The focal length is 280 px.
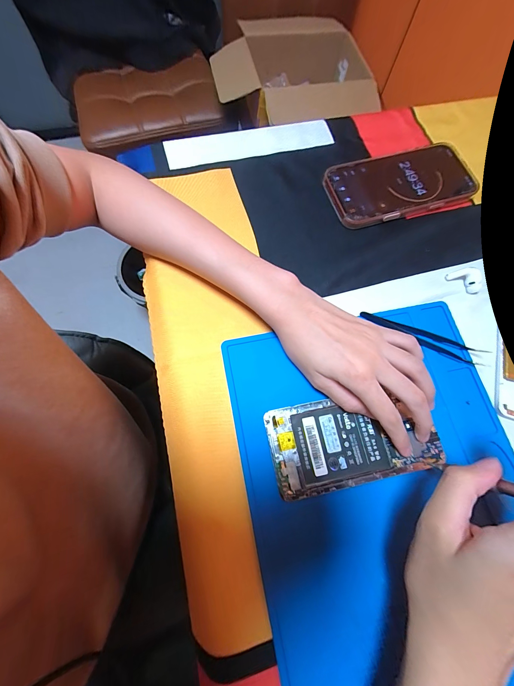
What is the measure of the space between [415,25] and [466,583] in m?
1.18

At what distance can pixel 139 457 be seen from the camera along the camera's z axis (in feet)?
1.14

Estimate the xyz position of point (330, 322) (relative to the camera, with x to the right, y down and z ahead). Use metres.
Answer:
(0.061, -0.016, 0.227)

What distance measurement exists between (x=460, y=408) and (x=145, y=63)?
122.7 cm

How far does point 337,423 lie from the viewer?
23.5 cm

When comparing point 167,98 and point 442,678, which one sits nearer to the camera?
point 442,678

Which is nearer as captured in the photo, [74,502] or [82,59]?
[74,502]

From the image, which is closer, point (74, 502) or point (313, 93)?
point (74, 502)

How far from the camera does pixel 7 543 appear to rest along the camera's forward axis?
0.20m

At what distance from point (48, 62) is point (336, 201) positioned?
1188 millimetres

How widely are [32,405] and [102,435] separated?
0.09 m

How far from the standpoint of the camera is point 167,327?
10.78 inches

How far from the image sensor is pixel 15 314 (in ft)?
0.57

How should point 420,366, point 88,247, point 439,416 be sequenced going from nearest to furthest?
1. point 420,366
2. point 439,416
3. point 88,247

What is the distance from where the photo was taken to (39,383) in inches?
7.70

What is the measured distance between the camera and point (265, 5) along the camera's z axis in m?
0.81

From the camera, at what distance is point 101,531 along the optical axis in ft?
1.02

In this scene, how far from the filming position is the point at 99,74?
2.762ft

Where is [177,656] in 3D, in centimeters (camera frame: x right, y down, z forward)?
(-12.4, 48.7, 42.9)

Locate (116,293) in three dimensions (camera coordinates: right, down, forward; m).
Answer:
(-0.643, -0.225, 1.259)

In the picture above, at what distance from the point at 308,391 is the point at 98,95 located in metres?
1.11

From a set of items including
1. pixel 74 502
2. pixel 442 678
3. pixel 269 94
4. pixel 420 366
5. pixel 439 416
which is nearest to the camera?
pixel 442 678

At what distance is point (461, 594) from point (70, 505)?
0.32 m
